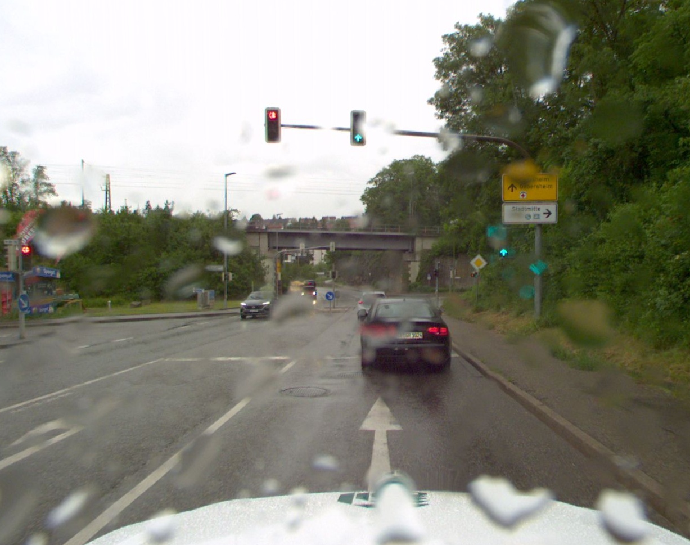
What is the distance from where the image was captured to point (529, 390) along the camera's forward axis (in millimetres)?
7469

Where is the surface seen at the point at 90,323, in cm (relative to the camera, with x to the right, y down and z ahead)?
(-1305, 263, 2894)

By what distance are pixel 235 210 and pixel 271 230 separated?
662cm

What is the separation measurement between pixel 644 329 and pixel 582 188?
892 centimetres

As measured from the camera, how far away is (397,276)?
78523mm

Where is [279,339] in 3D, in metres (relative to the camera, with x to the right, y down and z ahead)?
(-2.00, 2.10, 17.34)

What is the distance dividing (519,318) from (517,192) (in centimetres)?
498

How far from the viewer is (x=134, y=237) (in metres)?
57.8

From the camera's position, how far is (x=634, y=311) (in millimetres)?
10878

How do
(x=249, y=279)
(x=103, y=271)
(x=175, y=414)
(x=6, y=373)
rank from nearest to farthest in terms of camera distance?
1. (x=175, y=414)
2. (x=6, y=373)
3. (x=103, y=271)
4. (x=249, y=279)

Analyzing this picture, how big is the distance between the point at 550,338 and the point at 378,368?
4.77 meters

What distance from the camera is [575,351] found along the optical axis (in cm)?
1110

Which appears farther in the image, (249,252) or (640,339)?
(249,252)

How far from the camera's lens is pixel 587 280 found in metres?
13.8

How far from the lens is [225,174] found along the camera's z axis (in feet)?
135

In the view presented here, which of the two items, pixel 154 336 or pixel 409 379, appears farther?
pixel 154 336

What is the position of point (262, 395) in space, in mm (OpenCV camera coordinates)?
(-1158, 1762, 7912)

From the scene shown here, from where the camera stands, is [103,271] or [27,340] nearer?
[27,340]

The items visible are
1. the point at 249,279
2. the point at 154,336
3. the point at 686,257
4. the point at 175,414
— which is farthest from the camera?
the point at 249,279

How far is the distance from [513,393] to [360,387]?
9.49 feet

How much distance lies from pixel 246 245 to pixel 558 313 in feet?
172

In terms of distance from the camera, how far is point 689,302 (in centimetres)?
927

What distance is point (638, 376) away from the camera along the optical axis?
27.7 ft
